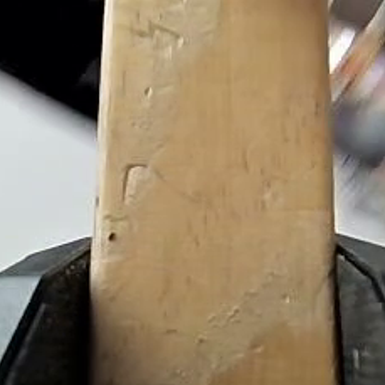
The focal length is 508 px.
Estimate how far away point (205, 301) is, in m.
0.081
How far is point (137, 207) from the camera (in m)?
0.084
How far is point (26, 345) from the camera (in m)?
0.063
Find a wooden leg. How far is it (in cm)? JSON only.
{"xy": [214, 182], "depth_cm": 8.4}
